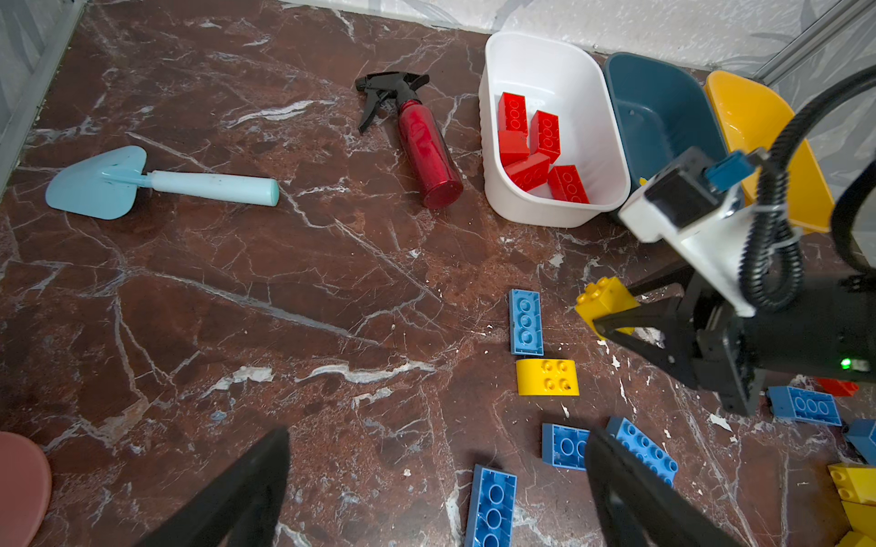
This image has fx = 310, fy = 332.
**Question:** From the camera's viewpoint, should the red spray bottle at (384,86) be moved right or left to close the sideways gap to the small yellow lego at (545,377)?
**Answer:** Right.

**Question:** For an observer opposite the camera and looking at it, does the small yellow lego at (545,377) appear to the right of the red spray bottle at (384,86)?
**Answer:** No.

